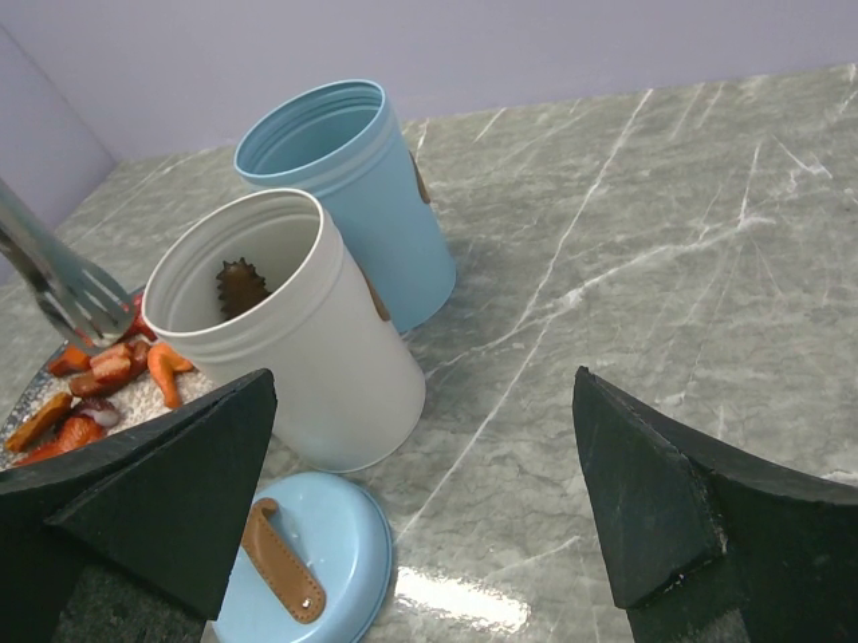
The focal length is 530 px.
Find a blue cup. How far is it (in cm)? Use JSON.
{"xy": [355, 144], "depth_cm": 30.5}
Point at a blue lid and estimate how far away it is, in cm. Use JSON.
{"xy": [331, 523], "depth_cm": 29.8}
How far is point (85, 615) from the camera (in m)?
0.074
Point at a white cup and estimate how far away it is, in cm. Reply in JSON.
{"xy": [350, 385], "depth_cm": 29.6}
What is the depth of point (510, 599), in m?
0.270
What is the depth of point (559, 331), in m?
0.366
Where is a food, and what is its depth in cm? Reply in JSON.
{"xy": [58, 407], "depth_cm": 42.8}
